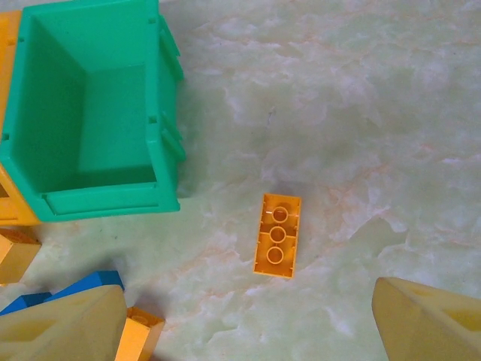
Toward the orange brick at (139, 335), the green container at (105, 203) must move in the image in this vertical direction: down.
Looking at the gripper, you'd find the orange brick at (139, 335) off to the left in this shot.
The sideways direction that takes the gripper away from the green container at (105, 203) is right.
